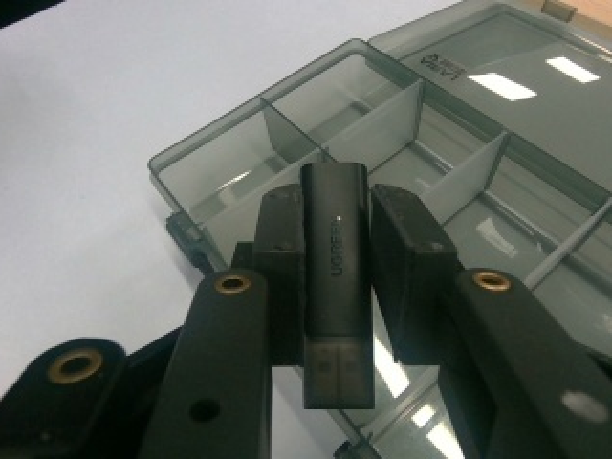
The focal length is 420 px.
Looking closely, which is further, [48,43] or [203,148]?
[48,43]

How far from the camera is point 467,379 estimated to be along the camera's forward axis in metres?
0.07

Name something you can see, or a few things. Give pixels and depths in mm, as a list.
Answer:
- box (437,163): 224 mm
- black USB adapter (335,266): 96 mm

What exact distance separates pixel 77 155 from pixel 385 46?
21.1cm

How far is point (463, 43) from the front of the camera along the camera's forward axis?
27.4cm

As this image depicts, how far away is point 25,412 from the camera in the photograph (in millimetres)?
51

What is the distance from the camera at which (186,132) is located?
0.843ft

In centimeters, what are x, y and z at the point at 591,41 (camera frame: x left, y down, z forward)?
(-18.1, -12.0, 26.1)

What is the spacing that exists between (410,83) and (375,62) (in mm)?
22

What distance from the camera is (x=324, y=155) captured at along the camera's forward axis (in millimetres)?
182

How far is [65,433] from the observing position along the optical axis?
4.8 cm

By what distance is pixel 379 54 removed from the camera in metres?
0.21

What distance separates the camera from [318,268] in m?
0.10

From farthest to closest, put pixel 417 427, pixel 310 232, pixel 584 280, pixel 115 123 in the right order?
1. pixel 115 123
2. pixel 584 280
3. pixel 417 427
4. pixel 310 232

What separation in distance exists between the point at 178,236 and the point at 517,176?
0.17 meters

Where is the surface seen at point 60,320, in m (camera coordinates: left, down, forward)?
(0.117, 0.043, 0.198)

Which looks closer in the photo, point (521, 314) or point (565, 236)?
point (521, 314)
